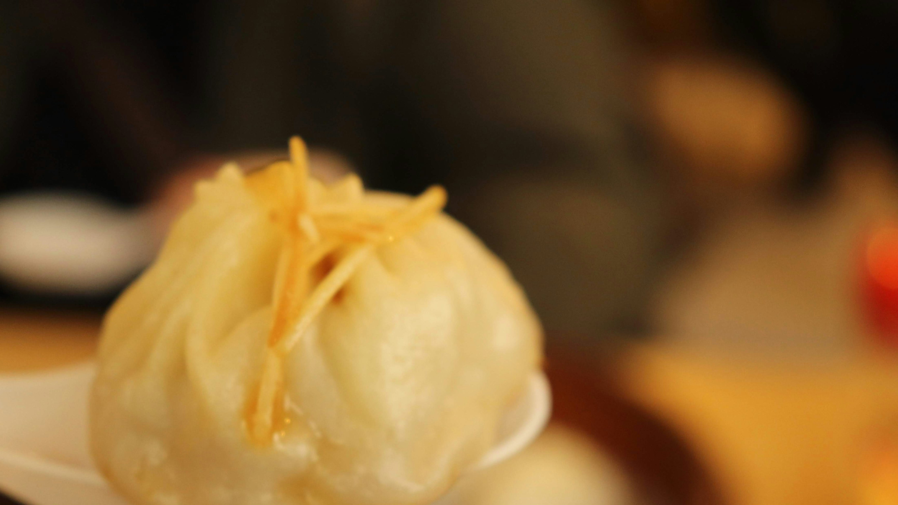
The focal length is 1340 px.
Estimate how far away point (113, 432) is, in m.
0.139
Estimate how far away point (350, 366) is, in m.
0.139
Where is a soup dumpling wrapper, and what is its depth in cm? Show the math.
Position in the image: (331, 382)
Opposite edges: (91, 414), (535, 318)
Size in the image = √((535 - 91)² + (414 - 318)²) = 454 px
Physical size ≈ 4.8 cm
Depth = focal length · physical size / size in the image = 1340 · 4.8 / 454 = 14.2 cm
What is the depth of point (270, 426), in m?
0.135
